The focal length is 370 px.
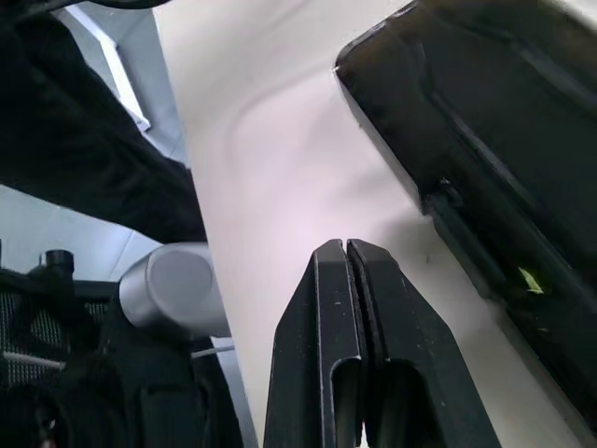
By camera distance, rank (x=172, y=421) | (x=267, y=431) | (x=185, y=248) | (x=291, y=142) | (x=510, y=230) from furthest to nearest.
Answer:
1. (x=185, y=248)
2. (x=172, y=421)
3. (x=291, y=142)
4. (x=510, y=230)
5. (x=267, y=431)

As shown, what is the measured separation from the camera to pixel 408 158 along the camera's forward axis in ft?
0.34

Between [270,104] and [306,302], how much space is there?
16.3 centimetres

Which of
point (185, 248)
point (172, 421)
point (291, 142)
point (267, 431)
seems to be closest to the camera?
point (267, 431)

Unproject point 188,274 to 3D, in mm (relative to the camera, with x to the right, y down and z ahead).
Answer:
(-103, 49, 349)

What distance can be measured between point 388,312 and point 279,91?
0.568 ft

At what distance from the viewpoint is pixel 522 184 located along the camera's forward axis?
8.7 cm

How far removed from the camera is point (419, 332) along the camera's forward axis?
0.06 meters

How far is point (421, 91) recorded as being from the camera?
10.5 centimetres

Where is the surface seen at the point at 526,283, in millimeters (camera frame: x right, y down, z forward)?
(57, 15, 90)

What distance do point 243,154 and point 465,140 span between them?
13.0cm

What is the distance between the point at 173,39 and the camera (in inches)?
10.65

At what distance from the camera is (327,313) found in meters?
0.07

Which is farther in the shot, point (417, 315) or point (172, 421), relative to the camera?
point (172, 421)

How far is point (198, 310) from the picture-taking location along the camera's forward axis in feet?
1.12

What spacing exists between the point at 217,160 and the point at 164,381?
0.658 feet

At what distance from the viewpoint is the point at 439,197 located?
0.11 metres

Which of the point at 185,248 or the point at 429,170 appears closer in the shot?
the point at 429,170

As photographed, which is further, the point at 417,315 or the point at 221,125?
the point at 221,125

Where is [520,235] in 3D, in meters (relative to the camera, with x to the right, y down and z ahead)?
(0.053, 0.003, 0.087)

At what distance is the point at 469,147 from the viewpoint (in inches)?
3.77

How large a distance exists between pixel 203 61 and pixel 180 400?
0.26m

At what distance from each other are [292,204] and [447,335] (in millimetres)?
119
